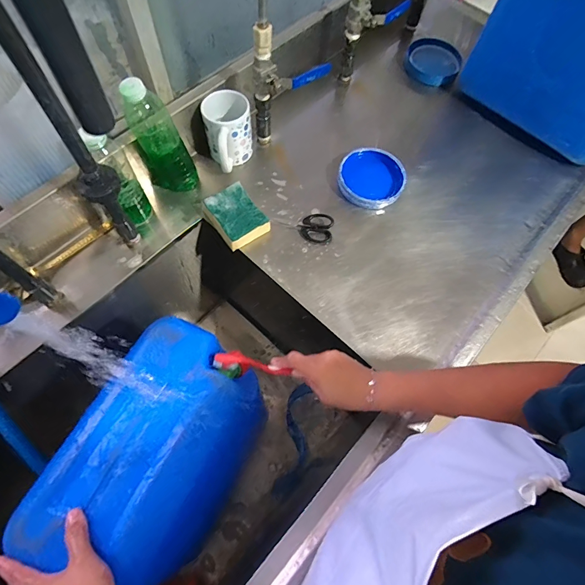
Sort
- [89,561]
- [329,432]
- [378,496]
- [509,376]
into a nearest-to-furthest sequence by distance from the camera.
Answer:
1. [378,496]
2. [89,561]
3. [509,376]
4. [329,432]

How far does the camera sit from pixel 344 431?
0.823m

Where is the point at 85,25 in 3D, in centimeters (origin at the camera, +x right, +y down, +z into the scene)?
(-30.6, -39.5, 54.9)

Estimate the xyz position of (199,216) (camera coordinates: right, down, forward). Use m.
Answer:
(-0.161, -0.131, 0.642)

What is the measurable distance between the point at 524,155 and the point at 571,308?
1.135 metres

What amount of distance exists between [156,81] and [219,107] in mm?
117

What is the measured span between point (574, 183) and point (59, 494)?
3.163 feet

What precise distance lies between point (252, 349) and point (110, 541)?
548mm

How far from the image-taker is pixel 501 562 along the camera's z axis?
0.662 ft

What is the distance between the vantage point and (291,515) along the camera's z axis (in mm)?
799

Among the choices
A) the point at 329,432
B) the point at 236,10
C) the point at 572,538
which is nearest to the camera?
the point at 572,538

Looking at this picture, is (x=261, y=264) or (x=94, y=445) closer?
(x=94, y=445)

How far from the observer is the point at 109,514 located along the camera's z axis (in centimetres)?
40.0

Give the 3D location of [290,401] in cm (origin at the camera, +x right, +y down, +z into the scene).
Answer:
(-0.6, 25.8, 87.7)

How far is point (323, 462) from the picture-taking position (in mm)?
813

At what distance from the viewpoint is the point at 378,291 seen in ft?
2.021

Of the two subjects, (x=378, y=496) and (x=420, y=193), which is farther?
(x=420, y=193)

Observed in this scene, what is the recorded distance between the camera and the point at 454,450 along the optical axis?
0.290 metres

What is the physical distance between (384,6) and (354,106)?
0.260 meters

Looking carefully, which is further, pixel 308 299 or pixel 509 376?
pixel 308 299

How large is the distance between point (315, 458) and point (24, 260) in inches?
26.32

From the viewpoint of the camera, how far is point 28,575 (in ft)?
1.224

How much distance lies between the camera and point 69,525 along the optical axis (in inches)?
15.09
